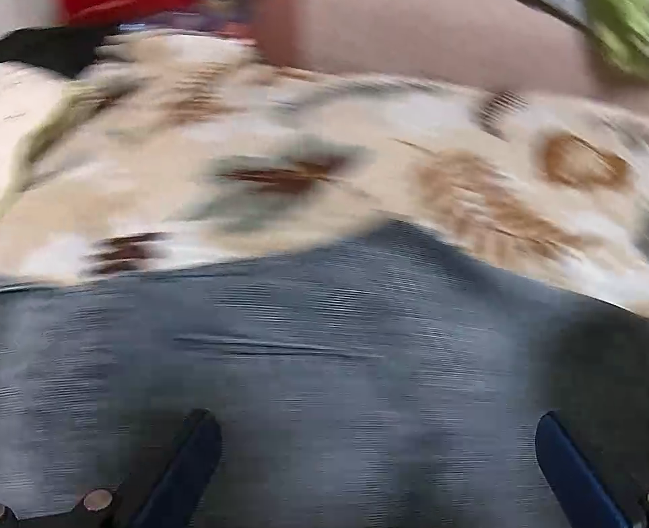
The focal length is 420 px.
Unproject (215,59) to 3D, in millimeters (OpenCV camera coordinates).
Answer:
(-162, -292, 528)

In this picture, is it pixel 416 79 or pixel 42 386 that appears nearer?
pixel 42 386

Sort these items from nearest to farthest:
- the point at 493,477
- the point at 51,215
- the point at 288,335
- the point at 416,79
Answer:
the point at 493,477
the point at 288,335
the point at 51,215
the point at 416,79

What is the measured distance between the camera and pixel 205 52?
0.53 m

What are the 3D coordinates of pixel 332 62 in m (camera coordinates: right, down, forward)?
(0.004, -0.299, 0.564)

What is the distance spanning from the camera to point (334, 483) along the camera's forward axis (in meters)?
0.16

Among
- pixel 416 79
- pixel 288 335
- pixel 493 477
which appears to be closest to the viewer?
pixel 493 477

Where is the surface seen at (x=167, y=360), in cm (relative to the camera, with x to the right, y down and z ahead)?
(-8.0, 4.7, 19.5)

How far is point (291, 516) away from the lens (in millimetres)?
148

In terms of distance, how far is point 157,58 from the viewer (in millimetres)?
528

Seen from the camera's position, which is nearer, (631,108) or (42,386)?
(42,386)

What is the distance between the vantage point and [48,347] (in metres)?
0.19

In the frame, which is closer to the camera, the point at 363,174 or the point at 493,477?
the point at 493,477

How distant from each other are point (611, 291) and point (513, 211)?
0.11 meters

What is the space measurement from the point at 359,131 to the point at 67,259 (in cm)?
29.4

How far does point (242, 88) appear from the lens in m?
0.50

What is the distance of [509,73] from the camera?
52.8 cm

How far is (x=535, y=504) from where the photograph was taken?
0.15 meters

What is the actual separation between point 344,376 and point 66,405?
148 millimetres

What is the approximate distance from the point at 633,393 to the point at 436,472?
0.13 m

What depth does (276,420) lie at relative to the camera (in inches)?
7.02

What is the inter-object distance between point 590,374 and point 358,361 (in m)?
0.14

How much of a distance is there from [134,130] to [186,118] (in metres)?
0.07
